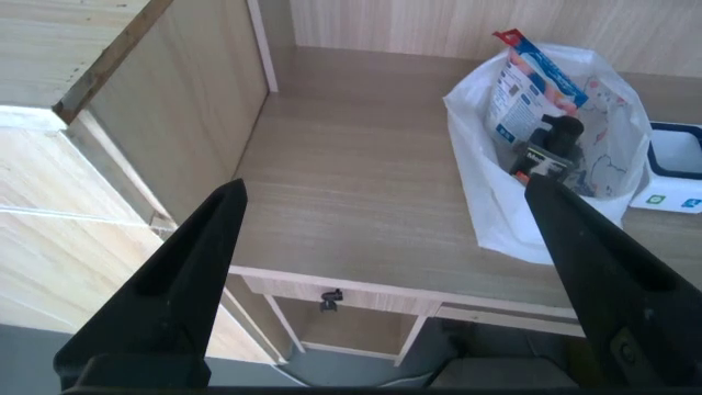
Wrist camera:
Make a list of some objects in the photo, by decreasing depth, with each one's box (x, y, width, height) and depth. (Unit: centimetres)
1. blue and white packet: [484, 30, 104, 119], 49.0 cm
2. white box: [630, 123, 72, 91], 46.2 cm
3. white plastic bag: [444, 44, 208, 220], 45.2 cm
4. black bottle: [510, 115, 74, 69], 43.1 cm
5. wooden cabinet: [0, 0, 702, 363], 29.4 cm

